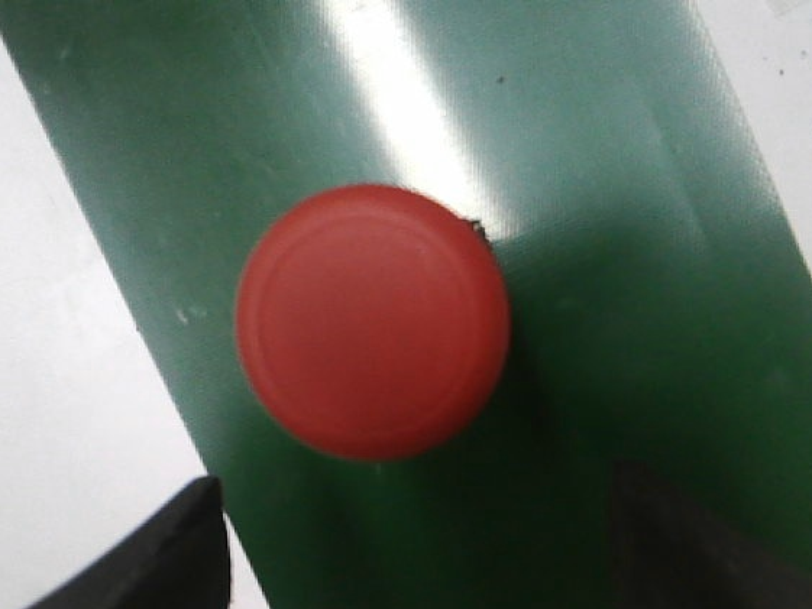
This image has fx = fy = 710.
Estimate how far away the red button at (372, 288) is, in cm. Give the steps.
Real span ≈ 3.8 cm
Edge pixels: (372, 185), (372, 459)
Apparent span = 459 − 185 = 274 px
Depth = focal length × real span ÷ apparent span = 710 × 3.8 ÷ 274 = 9.8 cm
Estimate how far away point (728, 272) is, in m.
0.164
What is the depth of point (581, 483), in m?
0.168
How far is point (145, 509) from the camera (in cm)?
25.0
